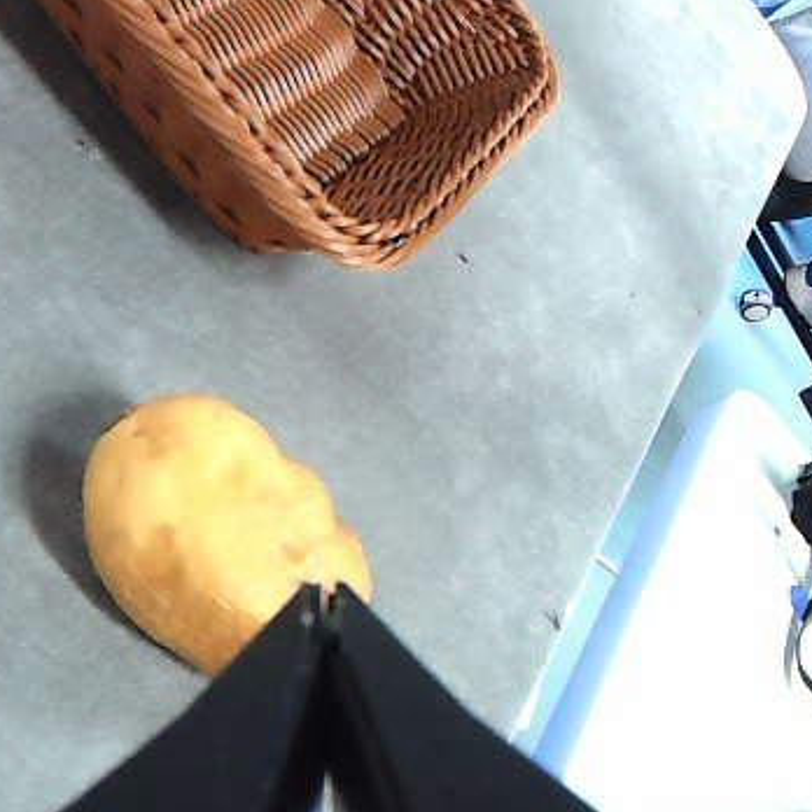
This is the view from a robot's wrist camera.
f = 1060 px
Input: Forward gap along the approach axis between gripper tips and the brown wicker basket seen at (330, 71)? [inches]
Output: Only counting the approach direction, the brown wicker basket seen at (330, 71) is forward of the fingertip plane by 13.9 inches.
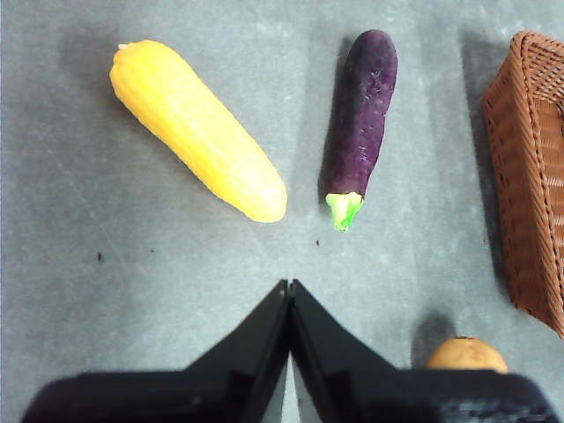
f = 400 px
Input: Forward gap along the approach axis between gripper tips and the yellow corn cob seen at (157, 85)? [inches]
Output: Only counting the approach direction, the yellow corn cob seen at (157, 85) is forward of the fingertip plane by 4.7 inches.
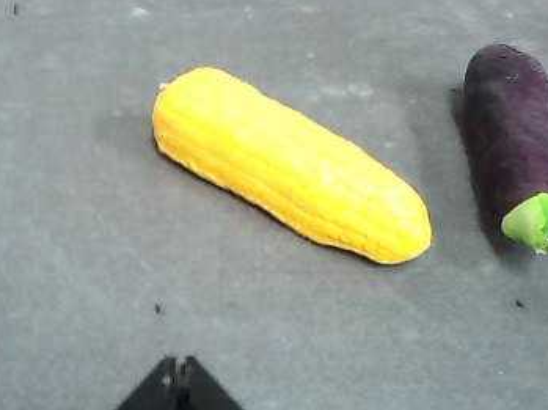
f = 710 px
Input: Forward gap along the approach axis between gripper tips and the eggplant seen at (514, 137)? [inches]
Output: Only counting the approach direction, the eggplant seen at (514, 137) is forward of the fingertip plane by 8.3 inches.
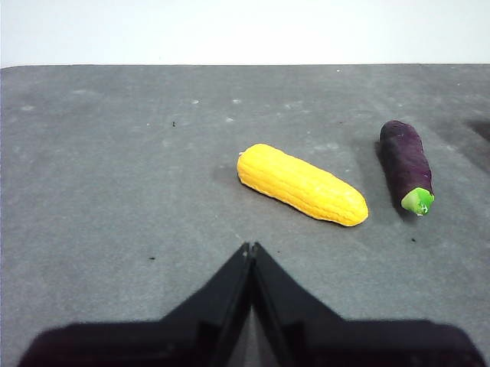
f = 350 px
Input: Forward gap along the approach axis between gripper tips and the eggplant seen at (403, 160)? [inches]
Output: Only counting the approach direction, the eggplant seen at (403, 160) is forward of the fingertip plane by 8.8 inches.
